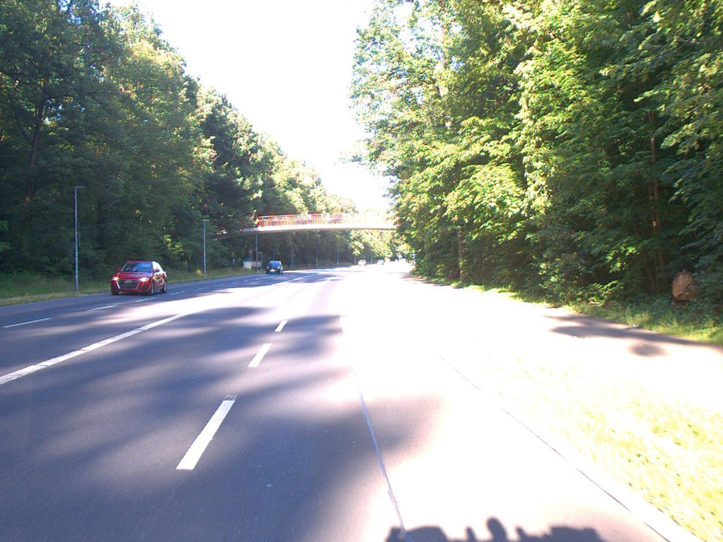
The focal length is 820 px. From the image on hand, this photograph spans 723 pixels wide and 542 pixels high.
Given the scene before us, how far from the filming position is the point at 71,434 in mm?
7154

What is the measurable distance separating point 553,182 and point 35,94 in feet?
106

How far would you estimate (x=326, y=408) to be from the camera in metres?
8.67

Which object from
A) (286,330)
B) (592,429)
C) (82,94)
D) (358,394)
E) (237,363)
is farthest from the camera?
(82,94)

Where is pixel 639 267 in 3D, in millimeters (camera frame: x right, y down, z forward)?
(7379, -89, 21977)

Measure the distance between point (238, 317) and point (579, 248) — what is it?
1071 cm

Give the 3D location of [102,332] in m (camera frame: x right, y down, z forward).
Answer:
(-5.30, 1.21, 16.57)

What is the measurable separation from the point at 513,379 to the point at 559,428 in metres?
3.10

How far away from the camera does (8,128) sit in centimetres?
5280

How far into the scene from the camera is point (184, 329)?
1804cm

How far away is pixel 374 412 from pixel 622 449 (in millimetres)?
2596

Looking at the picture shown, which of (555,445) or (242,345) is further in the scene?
(242,345)

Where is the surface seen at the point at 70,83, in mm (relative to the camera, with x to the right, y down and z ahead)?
(-14304, -8761, 39678)

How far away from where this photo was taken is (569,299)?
25.7 m

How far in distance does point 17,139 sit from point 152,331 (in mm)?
40174

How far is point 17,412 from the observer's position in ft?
26.4

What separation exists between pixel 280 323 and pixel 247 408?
457 inches

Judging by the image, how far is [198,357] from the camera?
1310 centimetres

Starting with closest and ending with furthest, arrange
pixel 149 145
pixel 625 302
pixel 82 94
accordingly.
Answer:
pixel 625 302 → pixel 82 94 → pixel 149 145

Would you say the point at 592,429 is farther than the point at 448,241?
No

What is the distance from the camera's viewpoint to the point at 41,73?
38163 millimetres

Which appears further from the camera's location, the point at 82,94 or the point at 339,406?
the point at 82,94

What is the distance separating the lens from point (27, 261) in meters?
44.5
